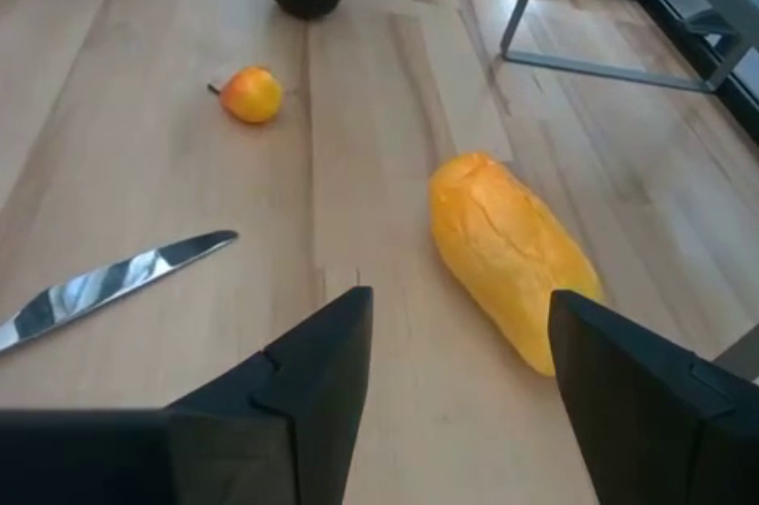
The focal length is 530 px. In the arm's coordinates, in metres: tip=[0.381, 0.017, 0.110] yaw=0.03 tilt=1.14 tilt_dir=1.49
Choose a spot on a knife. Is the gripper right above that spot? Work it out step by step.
Knife: pixel (79, 296)
Spot straight below the gripper: (370, 490)
Gap right in the picture ≈ -0.127 m
Gap up in the picture ≈ 0.064 m
Picture right, in the arm's axes = (cos(yaw), sin(yaw)) = (cos(0.03), sin(0.03)) = (1.000, 0.030)
Picture up, in the arm's axes = (-sin(yaw), cos(yaw)) = (-0.030, 1.000)
Move = gap right × picture right + gap up × picture up = -0.127 × (1.000, 0.030) + 0.064 × (-0.030, 1.000) = (-0.129, 0.060) m
Target = tip + move = (0.381, 0.017) + (-0.129, 0.060) = (0.252, 0.077) m
Length of the move = √((-0.129)² + 0.060²) = 0.142 m
Lined up (within 0.02 m)? 0.142 ≥ 0.02, so no
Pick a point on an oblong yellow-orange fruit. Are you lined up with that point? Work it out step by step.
Oblong yellow-orange fruit: pixel (514, 257)
Spot straight below the gripper: (370, 490)
Gap right in the picture ≈ 0.052 m
Gap up in the picture ≈ 0.087 m
Picture right, in the arm's axes = (cos(yaw), sin(yaw)) = (cos(0.03), sin(0.03)) = (1.000, 0.030)
Picture up, in the arm's axes = (-sin(yaw), cos(yaw)) = (-0.030, 1.000)
Move = gap right × picture right + gap up × picture up = 0.052 × (1.000, 0.030) + 0.087 × (-0.030, 1.000) = (0.049, 0.089) m
Target = tip + move = (0.381, 0.017) + (0.049, 0.089) = (0.430, 0.106) m
Length of the move = √(0.049² + 0.089²) = 0.102 m
Lined up (within 0.02 m)? 0.102 ≥ 0.02, so no
